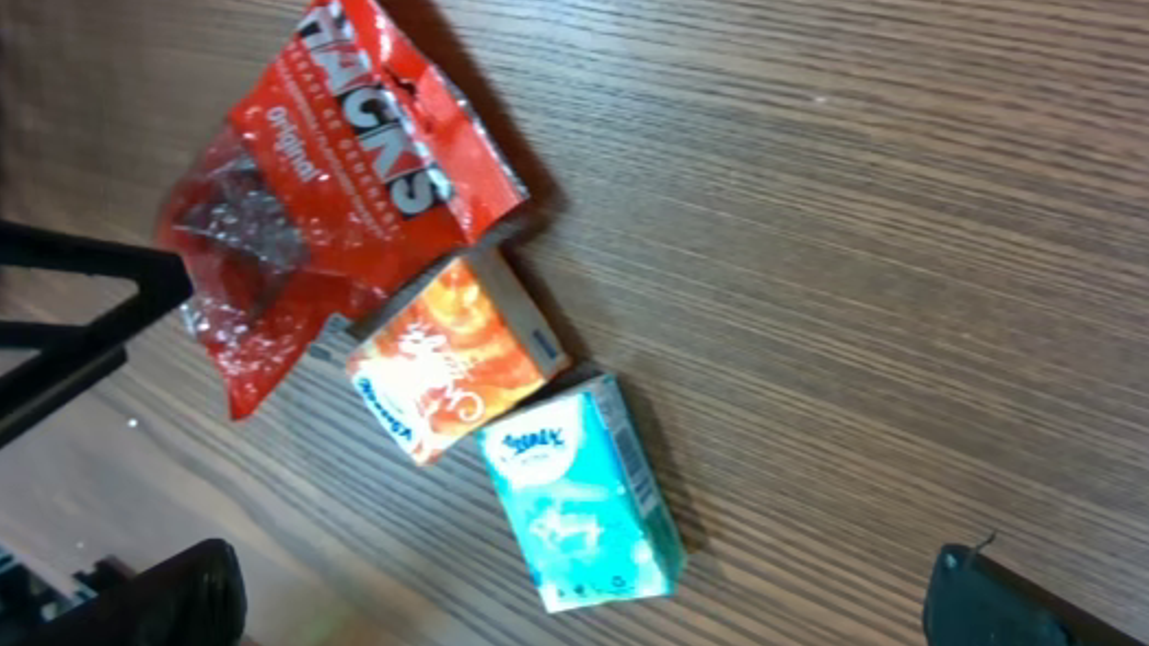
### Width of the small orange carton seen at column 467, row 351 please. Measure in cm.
5.0 cm

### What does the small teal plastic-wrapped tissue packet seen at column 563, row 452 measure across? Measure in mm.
52 mm

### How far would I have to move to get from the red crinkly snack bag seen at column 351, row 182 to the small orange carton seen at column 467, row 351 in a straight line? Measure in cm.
7.2 cm

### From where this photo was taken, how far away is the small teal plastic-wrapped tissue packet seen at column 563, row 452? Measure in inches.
9.3 in

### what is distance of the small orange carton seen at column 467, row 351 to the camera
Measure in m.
0.242 m

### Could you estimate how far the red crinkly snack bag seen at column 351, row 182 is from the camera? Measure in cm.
24.7 cm

